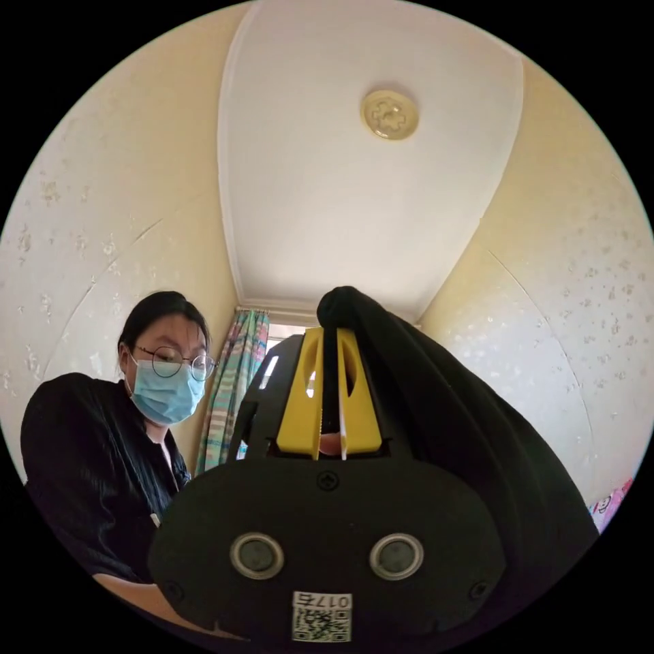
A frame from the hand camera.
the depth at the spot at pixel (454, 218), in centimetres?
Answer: about 120.6 cm
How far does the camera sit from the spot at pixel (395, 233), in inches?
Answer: about 55.8 in
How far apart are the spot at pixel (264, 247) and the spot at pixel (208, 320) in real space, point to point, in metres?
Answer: about 0.840 m
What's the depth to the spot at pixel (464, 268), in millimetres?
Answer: about 1446 mm
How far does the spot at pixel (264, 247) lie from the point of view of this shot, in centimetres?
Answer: about 164.3 cm
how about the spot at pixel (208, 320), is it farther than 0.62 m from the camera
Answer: yep
